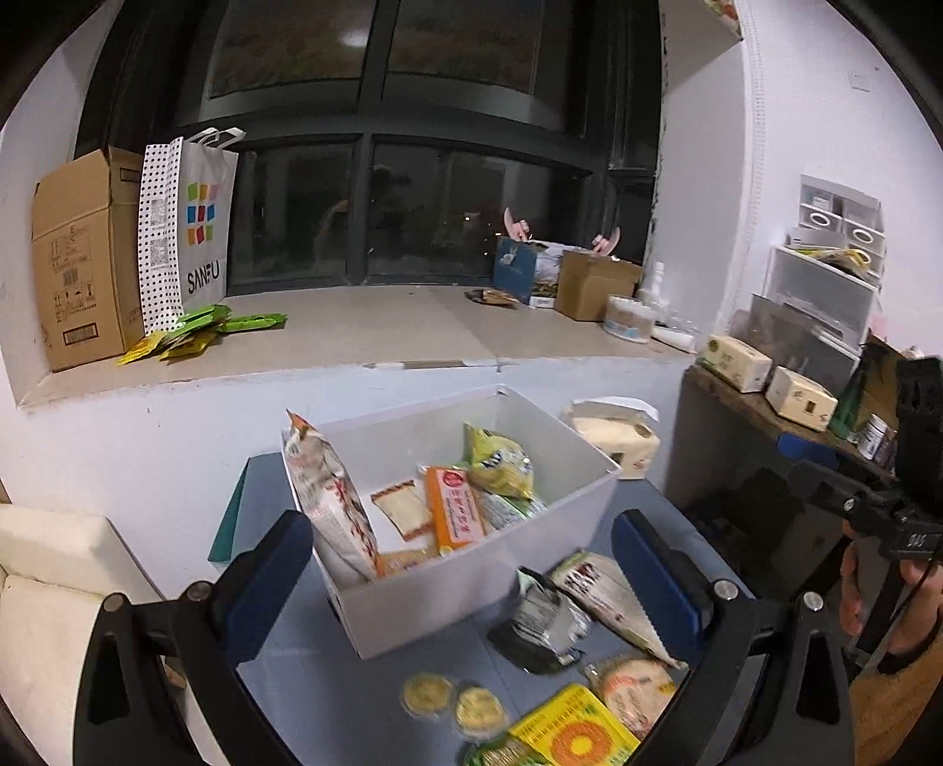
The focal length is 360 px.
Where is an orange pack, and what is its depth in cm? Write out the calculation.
Pixel: (455, 508)
Endpoints: (430, 511), (475, 500)
Apparent size = √((475 − 430)² + (511 − 500)²) = 46 px
True size ≈ 5.4 cm
Depth = focal length × true size / apparent size = 360 × 5.4 / 46 = 42.3 cm
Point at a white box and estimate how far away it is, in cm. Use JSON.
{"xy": [490, 581], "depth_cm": 28.5}
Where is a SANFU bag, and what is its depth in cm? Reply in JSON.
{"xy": [189, 230], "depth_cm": 51.5}
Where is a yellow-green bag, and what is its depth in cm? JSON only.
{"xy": [498, 460], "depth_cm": 39.7}
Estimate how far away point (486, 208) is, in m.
0.931
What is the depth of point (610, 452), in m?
0.472
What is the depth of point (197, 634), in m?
0.048
